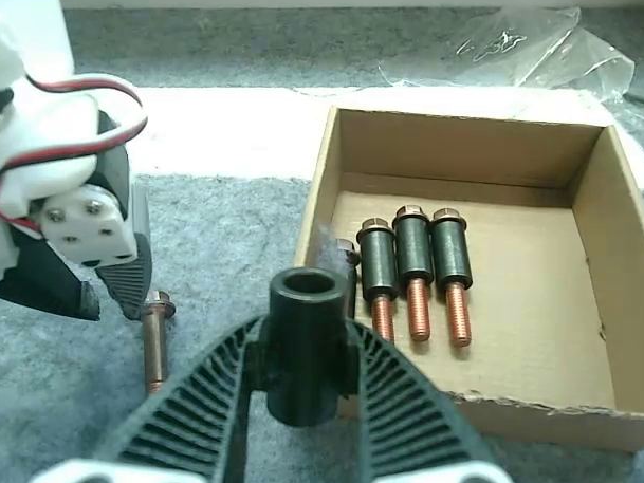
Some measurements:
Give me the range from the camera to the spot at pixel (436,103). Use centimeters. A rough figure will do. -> About 34 cm.
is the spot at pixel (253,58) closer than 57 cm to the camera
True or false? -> True
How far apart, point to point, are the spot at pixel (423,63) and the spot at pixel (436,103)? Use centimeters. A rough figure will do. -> I get 5 cm.
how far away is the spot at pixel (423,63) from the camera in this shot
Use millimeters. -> Its depth is about 374 mm.
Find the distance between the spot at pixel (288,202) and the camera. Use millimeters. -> The camera is 289 mm from the spot at pixel (288,202).
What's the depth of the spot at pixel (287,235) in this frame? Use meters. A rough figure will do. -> It's about 0.27 m away.
